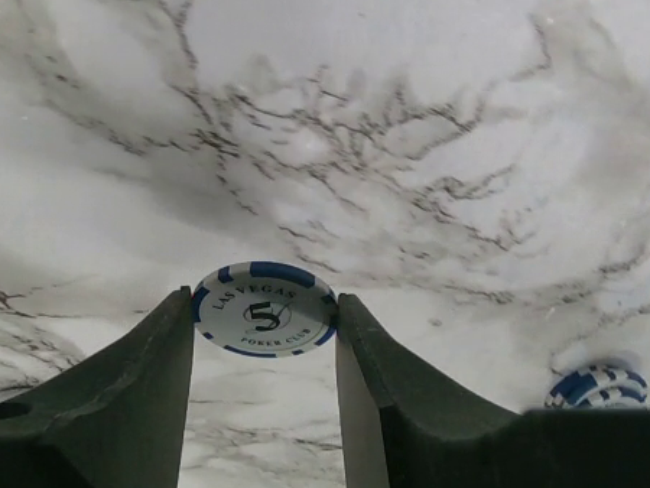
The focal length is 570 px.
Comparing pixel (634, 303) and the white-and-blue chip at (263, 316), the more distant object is pixel (634, 303).
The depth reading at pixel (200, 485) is 262 mm.
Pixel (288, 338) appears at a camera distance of 156 mm.
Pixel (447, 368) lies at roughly 248 mm from the camera.
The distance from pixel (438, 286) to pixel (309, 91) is 95 mm.
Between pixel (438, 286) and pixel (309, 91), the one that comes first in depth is pixel (309, 91).
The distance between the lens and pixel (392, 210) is 196 mm.
